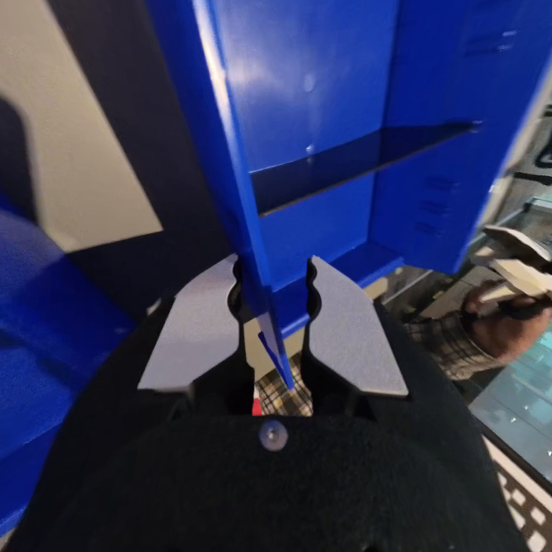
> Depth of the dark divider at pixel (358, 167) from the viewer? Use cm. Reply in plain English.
The photo places the dark divider at pixel (358, 167) at a depth of 15.3 cm.
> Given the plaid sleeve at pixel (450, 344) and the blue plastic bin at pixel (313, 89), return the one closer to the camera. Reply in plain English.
Of the plaid sleeve at pixel (450, 344) and the blue plastic bin at pixel (313, 89), the one in front from the camera's view is the blue plastic bin.
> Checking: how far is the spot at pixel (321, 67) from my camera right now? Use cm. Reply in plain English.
The spot at pixel (321, 67) lies at roughly 16.9 cm from the camera.
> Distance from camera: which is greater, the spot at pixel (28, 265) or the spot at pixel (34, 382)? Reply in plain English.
Between the spot at pixel (28, 265) and the spot at pixel (34, 382), the more distant from the lens is the spot at pixel (34, 382).
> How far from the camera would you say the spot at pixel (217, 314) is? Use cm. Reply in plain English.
The distance between the lens and the spot at pixel (217, 314) is 8.5 cm.
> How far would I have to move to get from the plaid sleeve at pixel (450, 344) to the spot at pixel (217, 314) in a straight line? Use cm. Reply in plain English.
The plaid sleeve at pixel (450, 344) and the spot at pixel (217, 314) sit about 45.0 cm from each other.
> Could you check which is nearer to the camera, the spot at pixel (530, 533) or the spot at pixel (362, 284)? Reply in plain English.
Between the spot at pixel (362, 284) and the spot at pixel (530, 533), the nearer to the camera turns out to be the spot at pixel (362, 284).
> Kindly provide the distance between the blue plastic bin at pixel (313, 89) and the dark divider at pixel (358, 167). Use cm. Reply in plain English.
The segment joining the blue plastic bin at pixel (313, 89) and the dark divider at pixel (358, 167) has a length of 7.6 cm.
